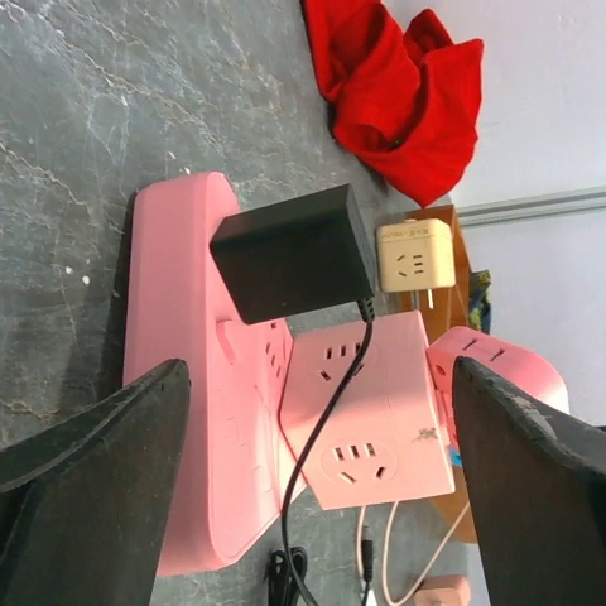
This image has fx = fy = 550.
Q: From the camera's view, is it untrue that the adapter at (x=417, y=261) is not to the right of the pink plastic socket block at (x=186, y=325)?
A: yes
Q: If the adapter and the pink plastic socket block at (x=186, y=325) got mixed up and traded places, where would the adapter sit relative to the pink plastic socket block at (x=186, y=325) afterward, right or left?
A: left
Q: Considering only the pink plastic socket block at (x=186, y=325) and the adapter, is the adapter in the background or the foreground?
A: the background
